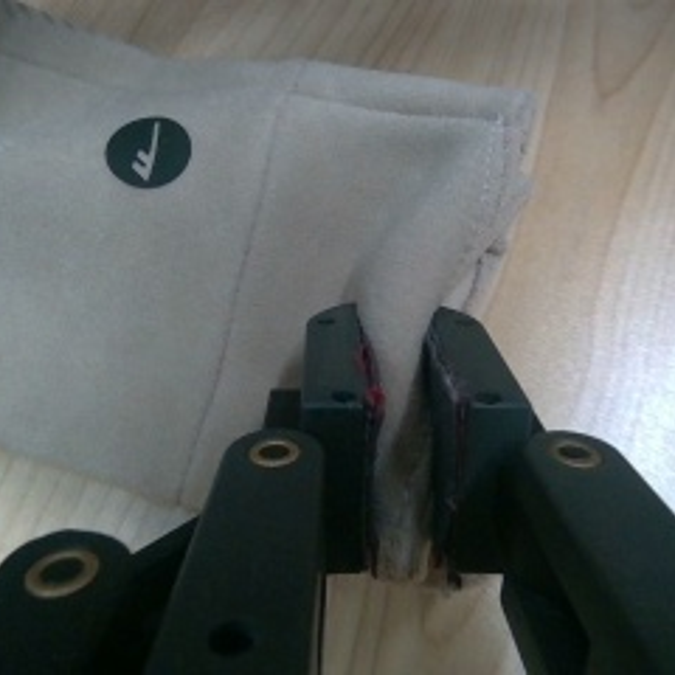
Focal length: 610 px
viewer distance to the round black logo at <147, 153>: 5 inches.
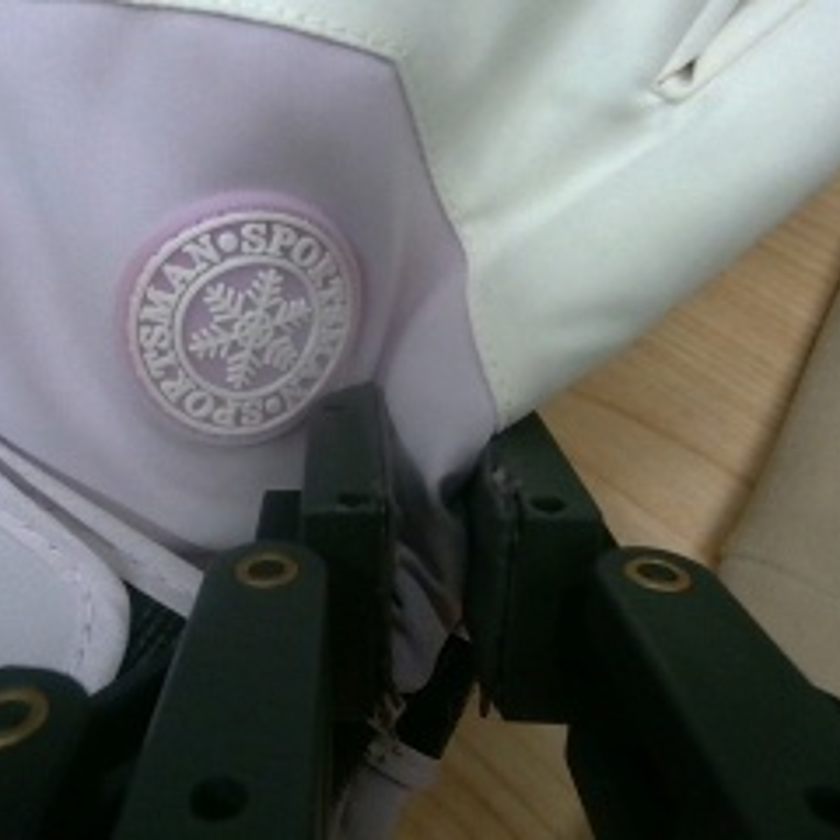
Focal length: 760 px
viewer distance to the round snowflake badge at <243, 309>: 3 inches.
